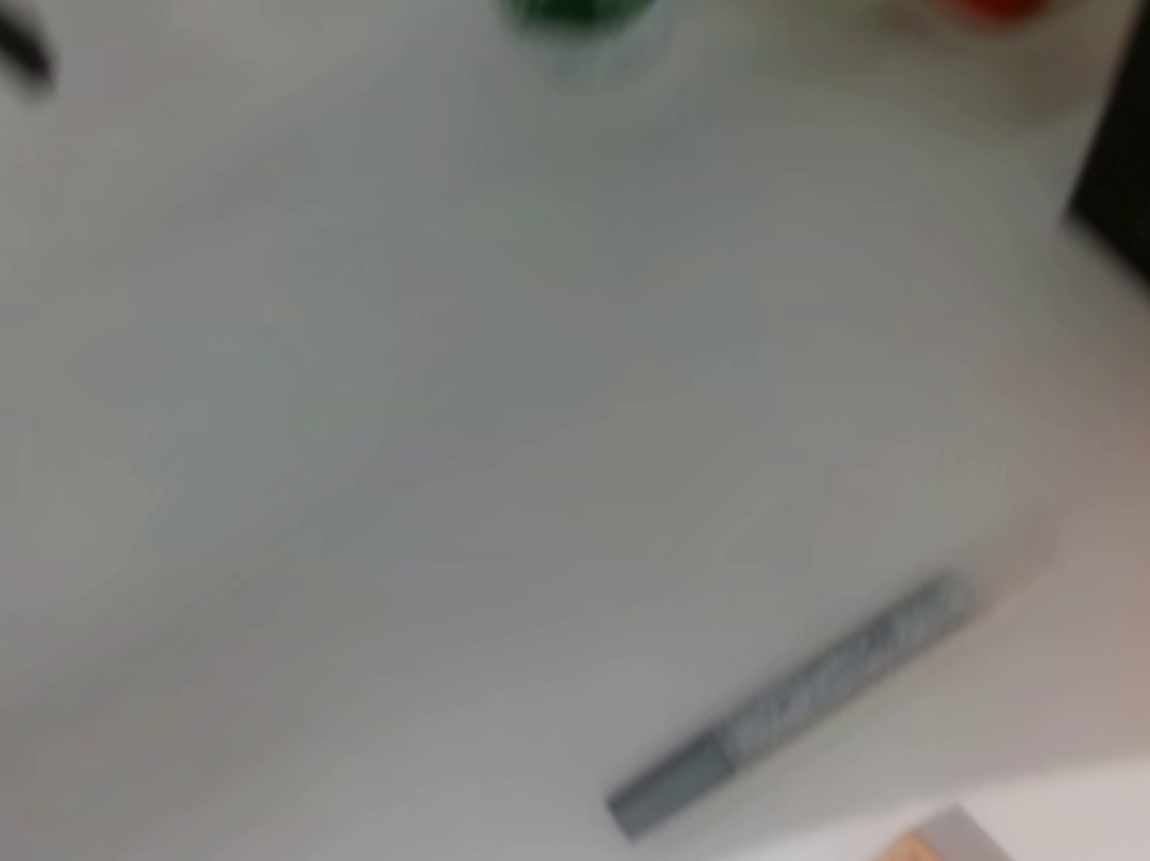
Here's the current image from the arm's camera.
**Judging by the image, how wide do you think the art knife at (796, 695) is? Measure in centimeters.**
1.5

**How far from the camera would you say the art knife at (796, 695) is? Measure in centimeters.**
31.5

